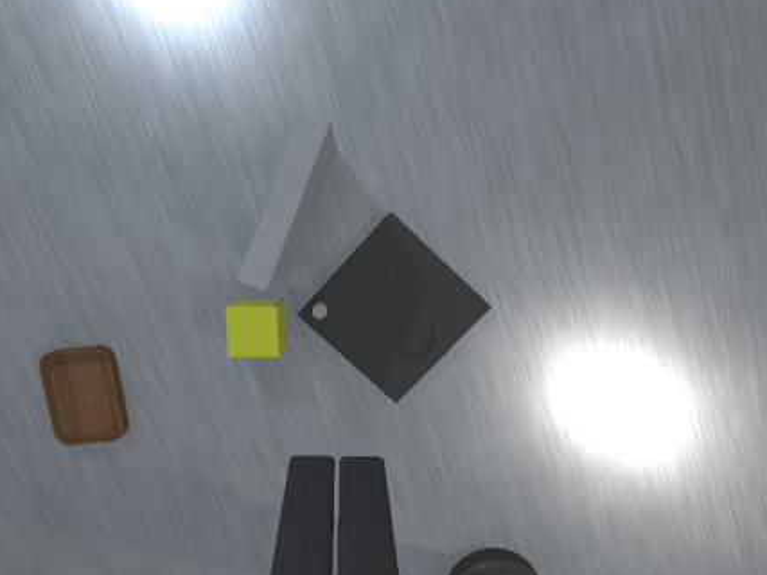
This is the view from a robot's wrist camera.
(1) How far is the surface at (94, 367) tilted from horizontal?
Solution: 0 degrees
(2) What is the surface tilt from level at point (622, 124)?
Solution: 0 degrees
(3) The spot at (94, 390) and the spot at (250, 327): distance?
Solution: 0.173 m
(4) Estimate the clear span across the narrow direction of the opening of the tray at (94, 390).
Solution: 0.061 m
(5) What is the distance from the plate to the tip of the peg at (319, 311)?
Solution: 0.016 m
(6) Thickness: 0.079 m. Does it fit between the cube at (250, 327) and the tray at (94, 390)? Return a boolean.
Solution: true
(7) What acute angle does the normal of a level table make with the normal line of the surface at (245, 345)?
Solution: 0 degrees
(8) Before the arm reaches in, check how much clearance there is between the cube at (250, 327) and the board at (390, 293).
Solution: 0.011 m
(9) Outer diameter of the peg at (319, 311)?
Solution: 0.012 m
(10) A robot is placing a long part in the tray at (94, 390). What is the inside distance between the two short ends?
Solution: 0.084 m
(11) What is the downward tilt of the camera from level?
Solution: 83 degrees
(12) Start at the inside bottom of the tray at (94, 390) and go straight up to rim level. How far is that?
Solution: 0.010 m
